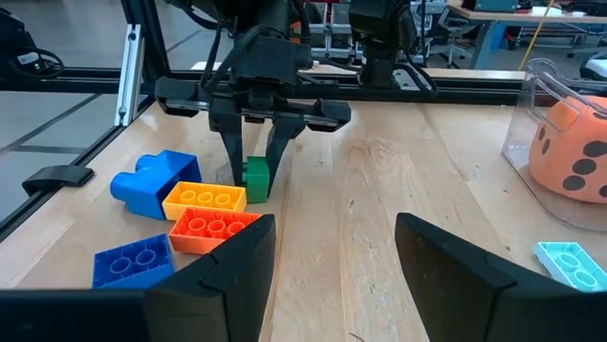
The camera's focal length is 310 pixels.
Prompt: If a plan requires the light-blue plastic brick near [574, 270] to be right of the gripper in the camera view, is that requirement met?
Response: Yes.

Prompt: Scanning the photo from top to bottom, which of the orange dotted die near [567, 156] or the light-blue plastic brick near [574, 270] would you reach last?
Response: The light-blue plastic brick.

Prompt: Ignoring the half of the frame that the light-blue plastic brick near [574, 270] is in, which half remains to look at, left or right?
Response: Left.

